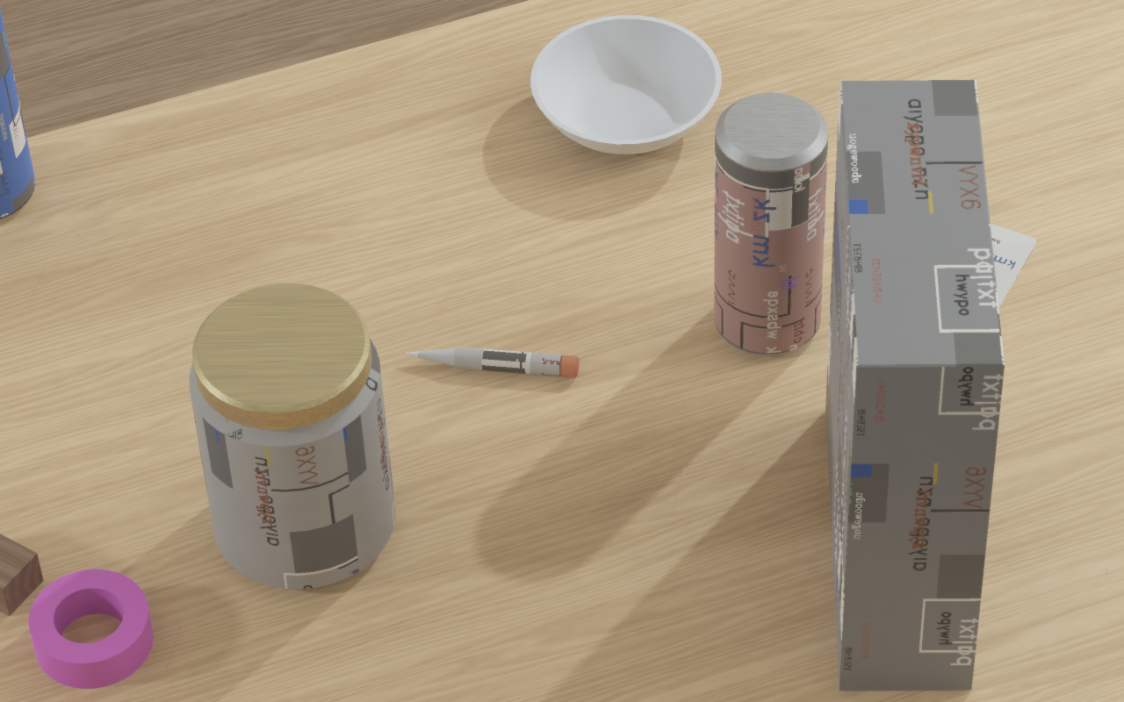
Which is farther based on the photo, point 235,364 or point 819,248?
point 819,248

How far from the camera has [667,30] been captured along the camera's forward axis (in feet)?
5.719

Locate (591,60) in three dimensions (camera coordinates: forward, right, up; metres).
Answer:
(1.749, 0.016, 0.155)

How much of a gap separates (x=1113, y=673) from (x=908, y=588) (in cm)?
12.2

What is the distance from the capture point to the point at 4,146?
1.664 meters

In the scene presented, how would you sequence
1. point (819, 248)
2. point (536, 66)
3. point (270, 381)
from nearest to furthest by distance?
point (270, 381), point (819, 248), point (536, 66)

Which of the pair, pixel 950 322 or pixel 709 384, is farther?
pixel 709 384

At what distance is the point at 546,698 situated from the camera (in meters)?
1.479

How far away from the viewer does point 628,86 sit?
174.8 centimetres

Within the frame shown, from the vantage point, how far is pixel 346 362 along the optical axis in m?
1.451

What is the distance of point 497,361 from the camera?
1.608 m

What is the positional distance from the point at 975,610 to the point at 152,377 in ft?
1.435

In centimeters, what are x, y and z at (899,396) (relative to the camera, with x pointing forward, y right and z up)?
(133.1, 13.7, -1.8)

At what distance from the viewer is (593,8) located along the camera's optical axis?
1797 mm

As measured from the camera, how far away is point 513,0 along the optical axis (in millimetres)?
3191

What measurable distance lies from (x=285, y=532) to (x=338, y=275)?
0.698 feet

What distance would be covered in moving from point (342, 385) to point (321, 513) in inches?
2.83

